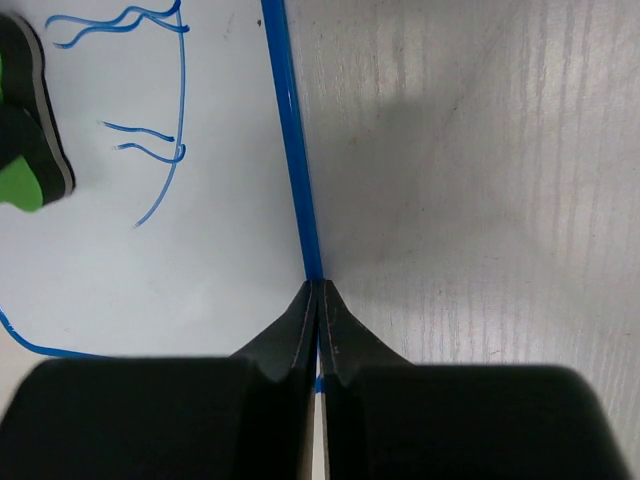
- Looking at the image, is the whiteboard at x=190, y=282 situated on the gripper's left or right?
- Left, that's it.
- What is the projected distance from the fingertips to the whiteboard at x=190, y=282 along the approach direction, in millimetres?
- The whiteboard at x=190, y=282: 16 millimetres.
